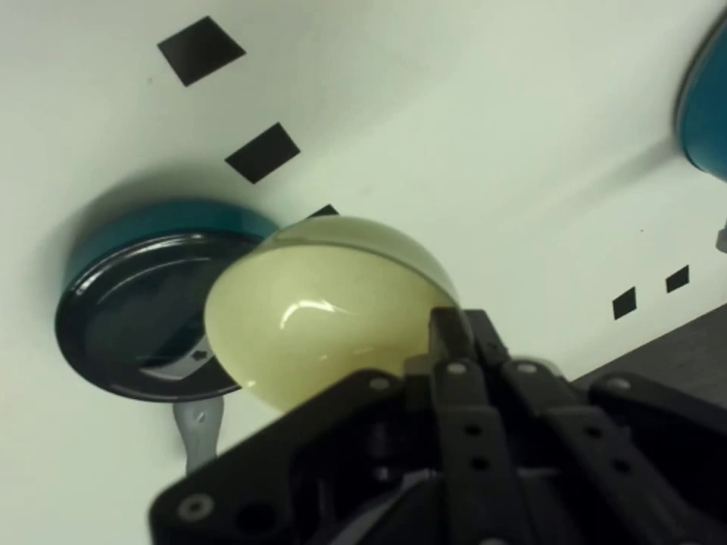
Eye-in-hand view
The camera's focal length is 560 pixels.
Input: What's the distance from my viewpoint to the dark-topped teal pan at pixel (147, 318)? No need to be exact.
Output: 24 centimeters
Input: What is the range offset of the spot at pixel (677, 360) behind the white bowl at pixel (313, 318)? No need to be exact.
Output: 31 centimeters
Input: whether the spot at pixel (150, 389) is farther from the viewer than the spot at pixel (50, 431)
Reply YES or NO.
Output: NO
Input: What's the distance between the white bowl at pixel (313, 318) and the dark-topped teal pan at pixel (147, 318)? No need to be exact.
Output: 9 centimeters
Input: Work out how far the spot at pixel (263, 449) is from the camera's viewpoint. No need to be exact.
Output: 10 centimeters
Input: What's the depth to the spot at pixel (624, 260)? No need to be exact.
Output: 38 centimeters
